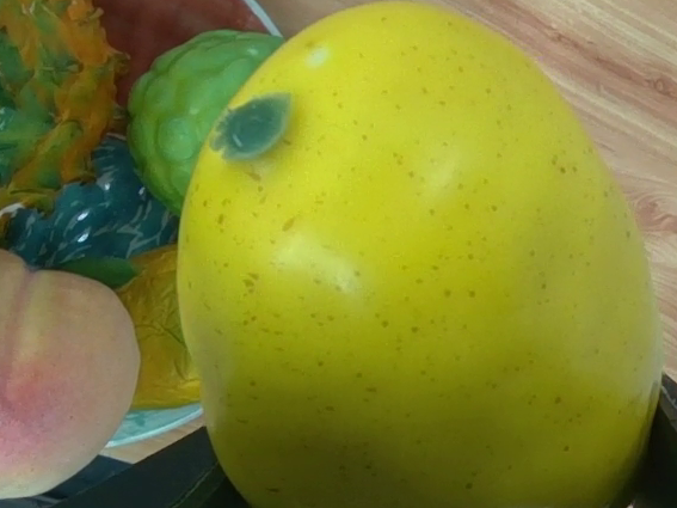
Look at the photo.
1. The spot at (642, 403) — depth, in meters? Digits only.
0.100
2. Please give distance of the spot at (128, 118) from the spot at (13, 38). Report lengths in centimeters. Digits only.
4.7
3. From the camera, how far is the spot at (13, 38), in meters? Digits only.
0.228
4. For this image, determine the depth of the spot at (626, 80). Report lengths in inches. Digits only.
13.5
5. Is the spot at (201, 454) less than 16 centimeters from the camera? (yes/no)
Yes
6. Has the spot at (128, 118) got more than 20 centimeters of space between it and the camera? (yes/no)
Yes
